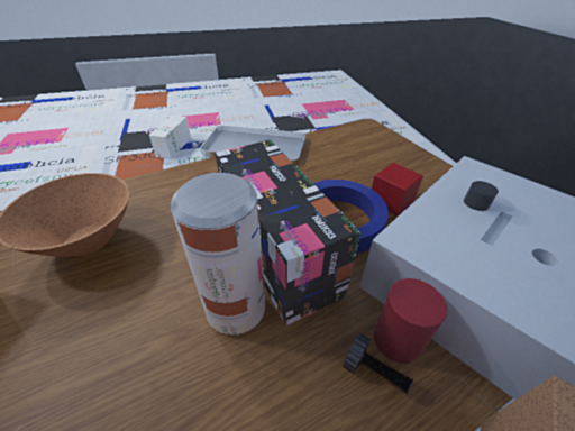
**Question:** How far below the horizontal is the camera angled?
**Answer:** 42°

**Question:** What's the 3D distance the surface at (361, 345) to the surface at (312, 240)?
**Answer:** 8.6 cm

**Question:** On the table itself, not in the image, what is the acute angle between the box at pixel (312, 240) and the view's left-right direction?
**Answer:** 63°

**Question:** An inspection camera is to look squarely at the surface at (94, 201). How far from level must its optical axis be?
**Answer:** 38°

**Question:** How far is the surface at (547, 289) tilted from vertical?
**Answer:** 90°

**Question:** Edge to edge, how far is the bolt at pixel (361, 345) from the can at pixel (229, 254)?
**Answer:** 7.7 cm

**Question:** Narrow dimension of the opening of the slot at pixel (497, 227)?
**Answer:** 1.0 cm

